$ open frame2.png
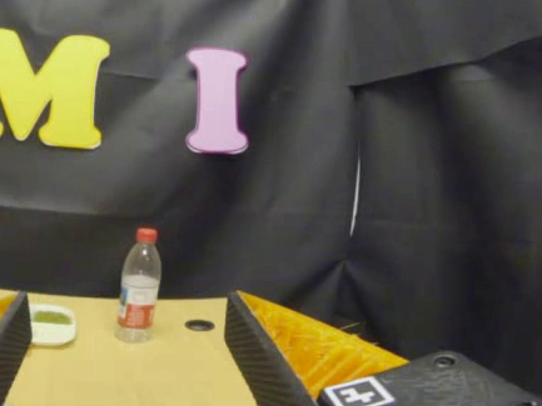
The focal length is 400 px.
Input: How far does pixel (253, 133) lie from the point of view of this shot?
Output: approximately 1066 mm
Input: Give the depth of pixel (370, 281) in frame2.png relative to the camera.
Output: approximately 1100 mm
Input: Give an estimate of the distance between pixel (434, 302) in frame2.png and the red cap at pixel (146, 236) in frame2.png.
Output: approximately 699 mm
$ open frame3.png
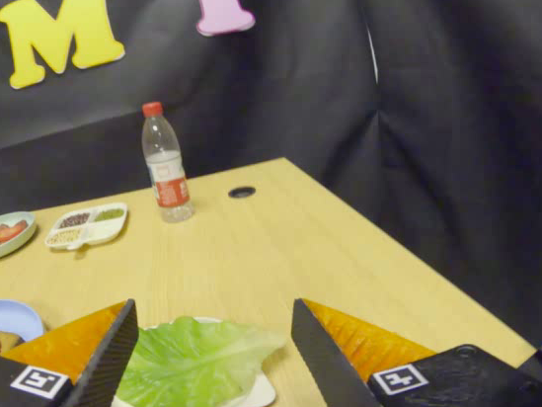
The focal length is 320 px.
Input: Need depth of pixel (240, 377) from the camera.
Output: approximately 215 mm
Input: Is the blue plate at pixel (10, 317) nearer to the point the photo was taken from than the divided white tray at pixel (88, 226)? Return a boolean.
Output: true
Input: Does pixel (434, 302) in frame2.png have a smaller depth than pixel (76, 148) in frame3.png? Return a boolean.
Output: false
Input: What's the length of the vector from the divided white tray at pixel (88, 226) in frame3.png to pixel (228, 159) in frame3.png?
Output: approximately 490 mm
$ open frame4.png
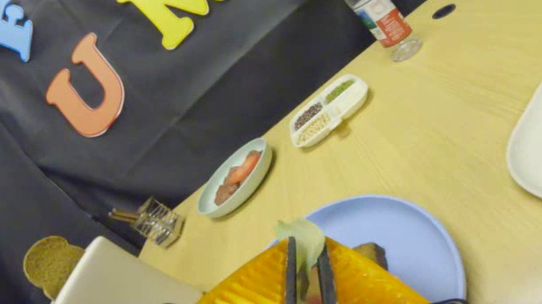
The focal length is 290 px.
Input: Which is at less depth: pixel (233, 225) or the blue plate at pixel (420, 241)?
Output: the blue plate at pixel (420, 241)
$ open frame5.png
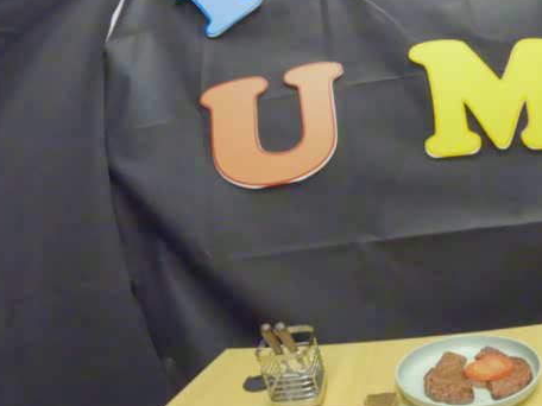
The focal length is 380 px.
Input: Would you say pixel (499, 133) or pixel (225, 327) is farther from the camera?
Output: pixel (225, 327)
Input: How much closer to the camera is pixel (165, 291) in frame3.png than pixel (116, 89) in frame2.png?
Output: 530 mm
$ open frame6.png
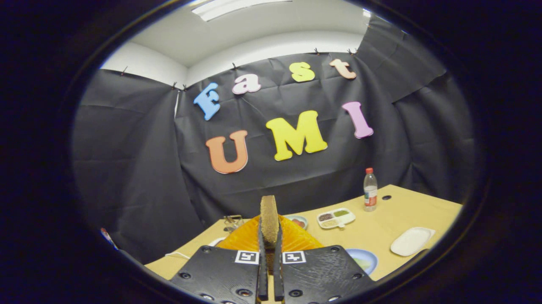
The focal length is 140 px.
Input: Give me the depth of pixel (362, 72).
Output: approximately 788 mm
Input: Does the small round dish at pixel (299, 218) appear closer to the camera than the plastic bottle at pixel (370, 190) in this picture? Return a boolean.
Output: false
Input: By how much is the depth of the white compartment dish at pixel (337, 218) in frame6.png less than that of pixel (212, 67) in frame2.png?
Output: 480 mm
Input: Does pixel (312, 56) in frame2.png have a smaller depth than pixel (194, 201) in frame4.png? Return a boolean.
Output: false
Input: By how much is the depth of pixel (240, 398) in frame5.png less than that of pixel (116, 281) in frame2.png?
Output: 429 mm
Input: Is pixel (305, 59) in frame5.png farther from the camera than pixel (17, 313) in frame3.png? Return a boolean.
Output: true
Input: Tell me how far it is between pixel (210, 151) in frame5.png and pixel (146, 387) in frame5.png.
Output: approximately 623 mm
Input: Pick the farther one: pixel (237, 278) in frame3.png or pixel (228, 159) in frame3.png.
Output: pixel (228, 159) in frame3.png
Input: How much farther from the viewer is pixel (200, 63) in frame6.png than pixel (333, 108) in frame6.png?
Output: approximately 294 mm
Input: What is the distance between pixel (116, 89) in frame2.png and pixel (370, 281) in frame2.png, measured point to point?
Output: approximately 900 mm
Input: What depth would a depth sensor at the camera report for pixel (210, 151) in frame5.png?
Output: approximately 877 mm
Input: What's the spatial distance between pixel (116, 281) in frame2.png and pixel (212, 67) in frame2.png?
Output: approximately 683 mm
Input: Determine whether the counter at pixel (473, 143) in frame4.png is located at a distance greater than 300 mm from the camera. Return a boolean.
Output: false
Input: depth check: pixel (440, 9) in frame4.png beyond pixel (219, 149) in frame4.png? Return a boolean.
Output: false
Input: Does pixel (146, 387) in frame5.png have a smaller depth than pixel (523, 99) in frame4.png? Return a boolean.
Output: false
